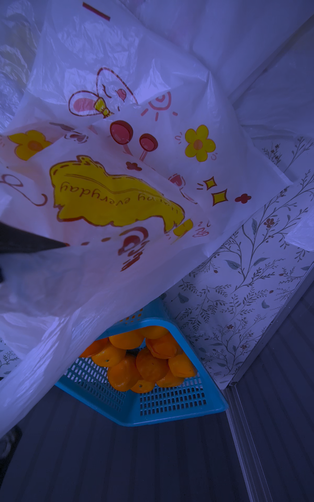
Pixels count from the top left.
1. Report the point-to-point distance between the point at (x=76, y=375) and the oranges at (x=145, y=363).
Around 13.9 cm, point to point.
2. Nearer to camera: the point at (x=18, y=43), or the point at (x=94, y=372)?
That's the point at (x=18, y=43).
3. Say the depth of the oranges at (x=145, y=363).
It's 39.0 cm away.
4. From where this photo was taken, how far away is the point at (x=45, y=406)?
About 50.7 cm.
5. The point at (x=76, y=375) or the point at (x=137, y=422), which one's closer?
The point at (x=76, y=375) is nearer.
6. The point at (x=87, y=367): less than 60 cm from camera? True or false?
True
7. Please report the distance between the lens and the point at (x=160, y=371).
Roughly 38.7 cm from the viewpoint.
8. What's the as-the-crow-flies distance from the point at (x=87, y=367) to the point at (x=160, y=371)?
That's roughly 15.6 cm.
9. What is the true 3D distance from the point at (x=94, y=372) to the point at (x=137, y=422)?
Estimated: 17.5 cm.
